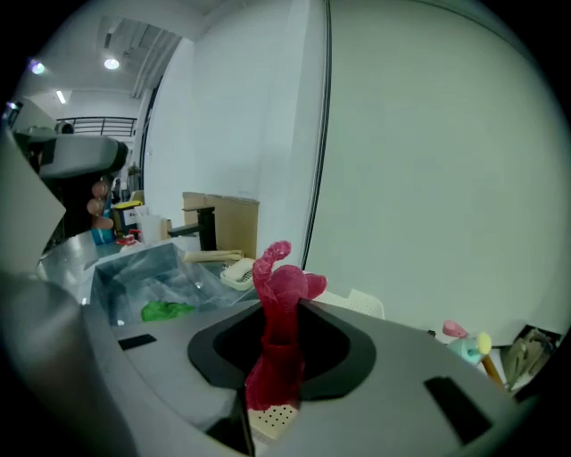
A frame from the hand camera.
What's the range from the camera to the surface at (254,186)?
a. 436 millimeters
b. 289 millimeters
a
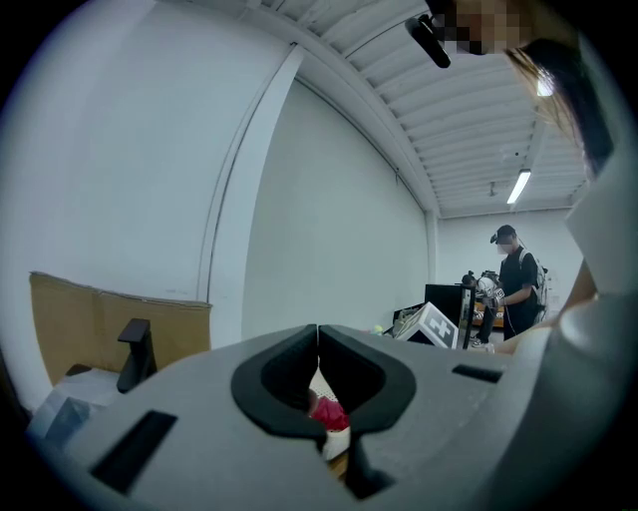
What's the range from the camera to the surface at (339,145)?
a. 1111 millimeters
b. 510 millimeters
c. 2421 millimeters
a
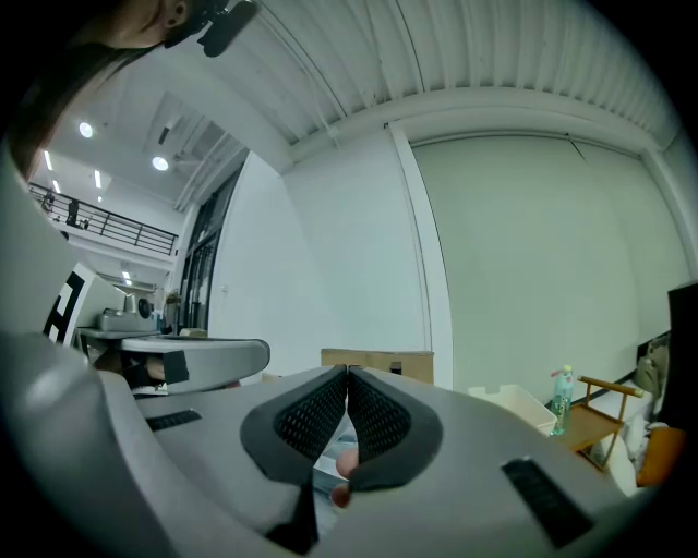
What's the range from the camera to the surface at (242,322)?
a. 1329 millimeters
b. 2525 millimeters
a
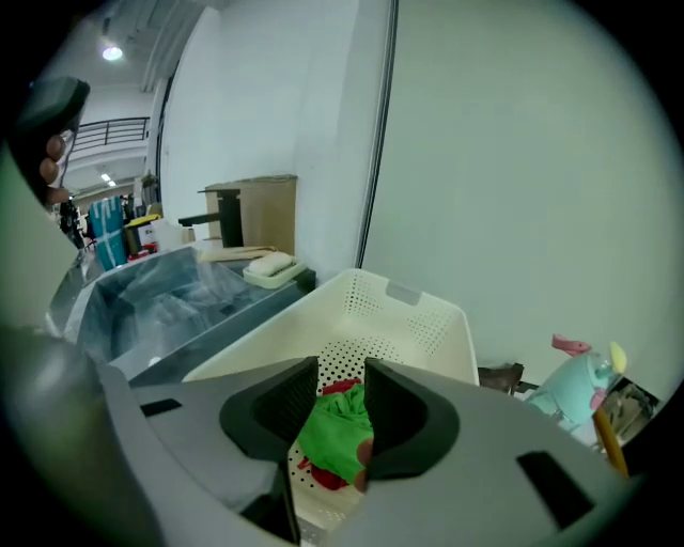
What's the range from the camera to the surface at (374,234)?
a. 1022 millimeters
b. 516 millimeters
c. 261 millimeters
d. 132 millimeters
b
